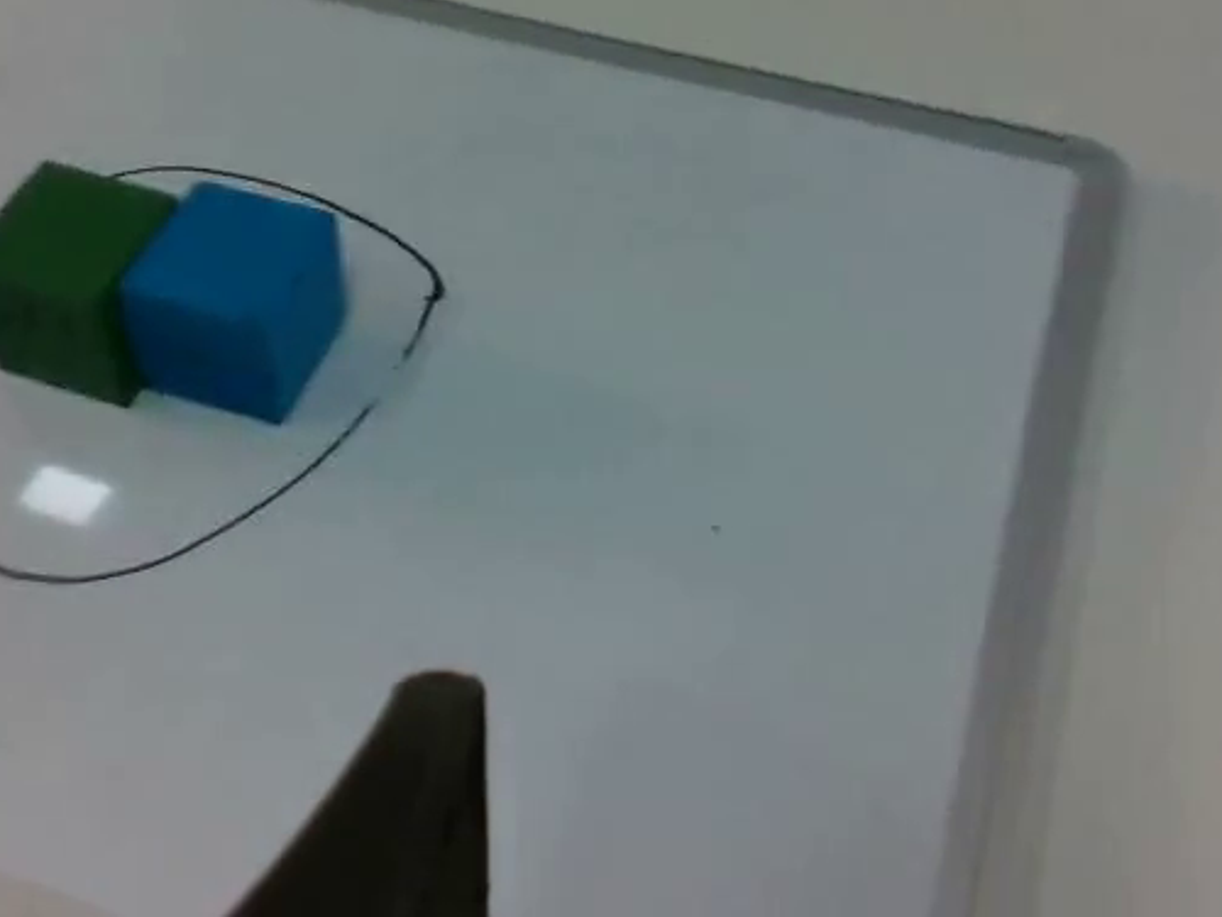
[INFO] the blue cube at pixel (230,294) measured width: 71mm
